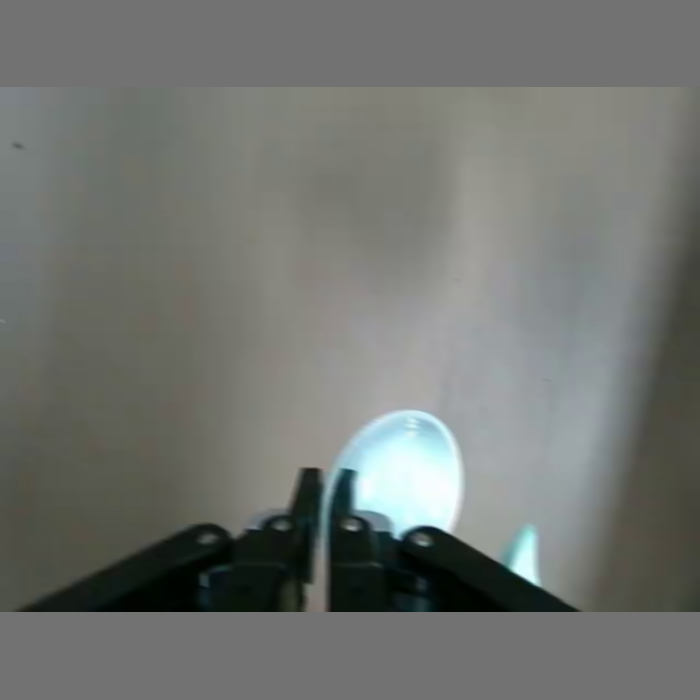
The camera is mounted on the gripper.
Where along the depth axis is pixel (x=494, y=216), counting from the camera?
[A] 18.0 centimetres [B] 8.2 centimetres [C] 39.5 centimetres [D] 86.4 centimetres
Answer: C
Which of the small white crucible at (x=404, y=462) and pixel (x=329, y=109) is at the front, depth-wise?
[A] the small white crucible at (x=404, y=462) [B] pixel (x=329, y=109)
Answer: A
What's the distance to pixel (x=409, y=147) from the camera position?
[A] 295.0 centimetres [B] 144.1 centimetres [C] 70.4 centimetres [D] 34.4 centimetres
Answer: D
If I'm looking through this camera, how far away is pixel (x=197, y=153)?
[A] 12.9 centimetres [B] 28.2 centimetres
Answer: B
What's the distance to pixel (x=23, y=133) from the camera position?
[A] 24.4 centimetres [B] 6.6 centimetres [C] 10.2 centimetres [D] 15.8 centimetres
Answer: A
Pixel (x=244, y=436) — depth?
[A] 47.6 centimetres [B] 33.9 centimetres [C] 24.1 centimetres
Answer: B
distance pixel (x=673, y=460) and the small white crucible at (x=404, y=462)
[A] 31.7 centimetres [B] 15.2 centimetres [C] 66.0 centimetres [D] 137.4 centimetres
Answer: C
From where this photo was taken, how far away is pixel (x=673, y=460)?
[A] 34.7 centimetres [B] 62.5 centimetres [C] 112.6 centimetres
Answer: B
